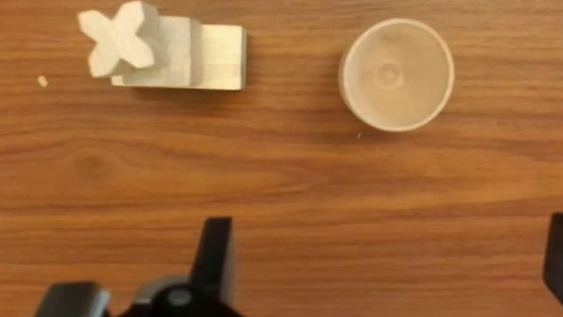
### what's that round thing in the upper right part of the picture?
a cup

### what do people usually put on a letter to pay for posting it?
a postage stamp

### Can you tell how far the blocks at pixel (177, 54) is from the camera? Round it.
24 cm.

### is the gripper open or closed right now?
wide open

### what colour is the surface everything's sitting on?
it's a reddish brown with darker wood grain.

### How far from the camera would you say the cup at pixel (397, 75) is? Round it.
29 cm.

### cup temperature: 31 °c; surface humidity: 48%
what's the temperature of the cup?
31 °c

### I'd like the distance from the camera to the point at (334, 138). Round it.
30 cm.

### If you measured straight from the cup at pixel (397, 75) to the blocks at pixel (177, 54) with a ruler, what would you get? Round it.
11 cm.

